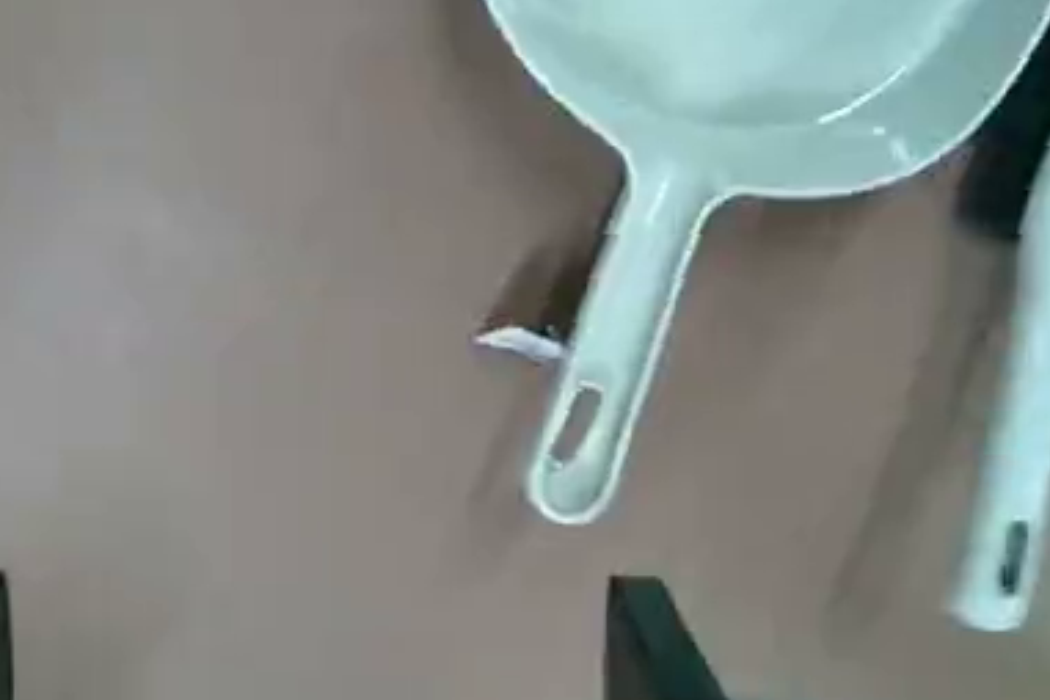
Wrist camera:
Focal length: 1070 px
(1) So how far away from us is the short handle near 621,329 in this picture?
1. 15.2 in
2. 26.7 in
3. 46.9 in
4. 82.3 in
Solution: 1. 15.2 in
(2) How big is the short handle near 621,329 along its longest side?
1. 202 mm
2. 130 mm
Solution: 2. 130 mm
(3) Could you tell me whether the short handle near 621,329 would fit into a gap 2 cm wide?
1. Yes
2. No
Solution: 2. No
